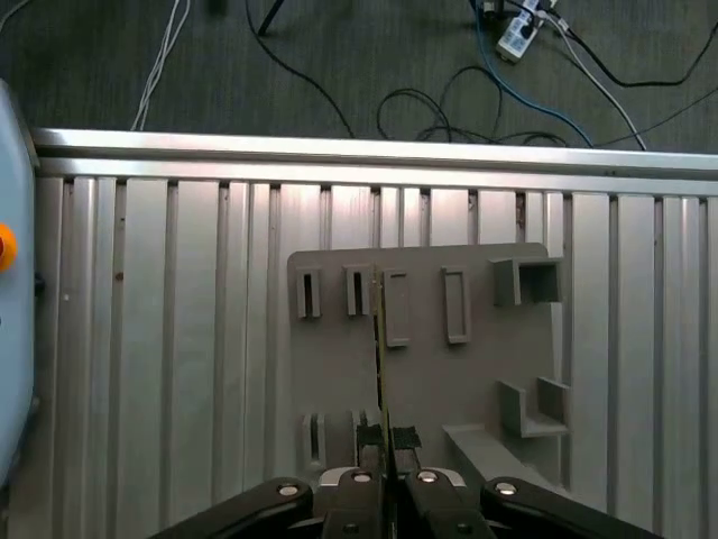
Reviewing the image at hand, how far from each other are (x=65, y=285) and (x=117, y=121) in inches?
40.07

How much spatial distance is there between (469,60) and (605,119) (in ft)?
1.39

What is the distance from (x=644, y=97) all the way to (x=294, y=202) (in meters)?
1.34

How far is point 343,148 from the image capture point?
35.4 cm

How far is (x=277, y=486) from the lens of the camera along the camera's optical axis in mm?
103

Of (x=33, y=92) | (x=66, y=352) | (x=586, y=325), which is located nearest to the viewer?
(x=66, y=352)

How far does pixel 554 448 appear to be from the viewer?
35.4 cm

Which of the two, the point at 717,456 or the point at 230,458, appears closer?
the point at 230,458

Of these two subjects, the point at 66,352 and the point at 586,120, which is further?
the point at 586,120

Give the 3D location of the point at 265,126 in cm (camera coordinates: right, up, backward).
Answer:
(-24.6, 40.2, -119.0)

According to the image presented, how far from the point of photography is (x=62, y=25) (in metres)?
1.17

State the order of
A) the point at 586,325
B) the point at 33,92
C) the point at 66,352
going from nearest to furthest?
the point at 66,352 → the point at 586,325 → the point at 33,92

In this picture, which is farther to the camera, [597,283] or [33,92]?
[33,92]

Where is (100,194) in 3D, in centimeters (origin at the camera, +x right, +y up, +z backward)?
(-20.0, 6.3, -34.3)

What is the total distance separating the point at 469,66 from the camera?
1.23 m

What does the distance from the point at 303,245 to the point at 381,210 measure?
68 millimetres

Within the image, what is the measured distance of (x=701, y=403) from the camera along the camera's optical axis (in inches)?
14.43

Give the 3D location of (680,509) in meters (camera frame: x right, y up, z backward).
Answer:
(0.266, -0.192, -0.362)

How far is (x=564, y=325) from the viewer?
0.36 m

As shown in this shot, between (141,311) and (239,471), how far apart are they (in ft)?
0.47

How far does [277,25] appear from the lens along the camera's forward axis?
1.20m

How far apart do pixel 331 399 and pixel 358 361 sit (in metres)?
0.04

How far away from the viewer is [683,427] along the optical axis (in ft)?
1.20
